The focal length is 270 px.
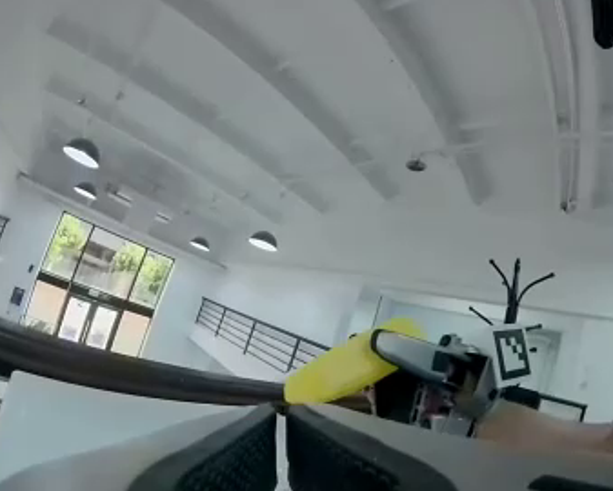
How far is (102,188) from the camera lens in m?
5.515

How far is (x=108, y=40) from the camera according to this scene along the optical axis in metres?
2.728

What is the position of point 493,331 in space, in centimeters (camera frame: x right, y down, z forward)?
(20.3, 8.9, 26.0)

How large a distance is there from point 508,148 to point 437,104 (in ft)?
3.410

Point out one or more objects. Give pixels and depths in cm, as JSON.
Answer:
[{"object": "corn cob", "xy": [348, 368], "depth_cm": 25.1}]

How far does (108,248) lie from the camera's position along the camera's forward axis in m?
5.890

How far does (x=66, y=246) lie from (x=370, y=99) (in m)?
7.256

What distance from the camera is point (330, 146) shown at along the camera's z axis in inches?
158.81

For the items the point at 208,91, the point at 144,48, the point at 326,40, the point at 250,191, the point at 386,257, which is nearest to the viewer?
the point at 326,40

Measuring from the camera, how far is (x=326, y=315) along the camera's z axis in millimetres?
4987

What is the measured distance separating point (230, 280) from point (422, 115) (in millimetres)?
5574

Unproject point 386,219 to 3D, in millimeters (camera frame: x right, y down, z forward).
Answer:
(1452, -487, 4952)

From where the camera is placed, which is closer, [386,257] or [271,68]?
[271,68]

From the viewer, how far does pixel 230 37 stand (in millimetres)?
2561

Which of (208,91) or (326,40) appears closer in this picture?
(326,40)

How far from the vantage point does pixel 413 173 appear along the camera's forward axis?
3999 mm

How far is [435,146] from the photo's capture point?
3.274 meters

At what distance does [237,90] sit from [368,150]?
1993 mm
